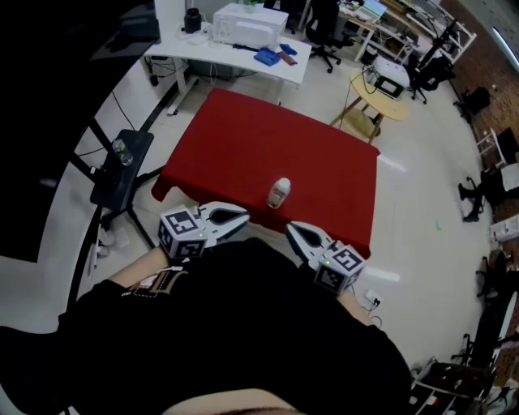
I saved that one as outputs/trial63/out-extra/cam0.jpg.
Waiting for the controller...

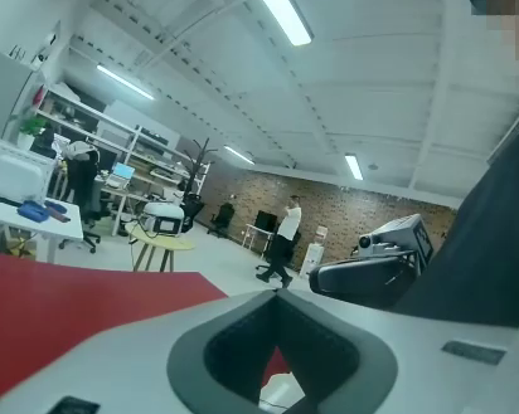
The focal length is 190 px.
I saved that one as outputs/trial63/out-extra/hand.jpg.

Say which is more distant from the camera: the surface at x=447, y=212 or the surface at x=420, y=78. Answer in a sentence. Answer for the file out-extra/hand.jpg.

As for the surface at x=447, y=212 and the surface at x=420, y=78, the farther away is the surface at x=447, y=212.

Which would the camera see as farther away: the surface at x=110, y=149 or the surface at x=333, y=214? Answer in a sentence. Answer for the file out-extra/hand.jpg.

Ranking the surface at x=110, y=149 and the surface at x=333, y=214 by depth, the farther comes out as the surface at x=333, y=214.

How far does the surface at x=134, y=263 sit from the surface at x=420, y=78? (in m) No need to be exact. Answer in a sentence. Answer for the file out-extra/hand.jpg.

The distance from the surface at x=420, y=78 to the surface at x=134, y=263 is 4.0 m.

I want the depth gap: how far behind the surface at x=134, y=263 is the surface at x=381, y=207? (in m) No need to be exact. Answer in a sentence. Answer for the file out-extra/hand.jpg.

Measured from the camera, the surface at x=381, y=207 sits behind the surface at x=134, y=263 by 1.8 m.

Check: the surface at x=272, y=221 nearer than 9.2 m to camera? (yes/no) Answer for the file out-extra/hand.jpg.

yes

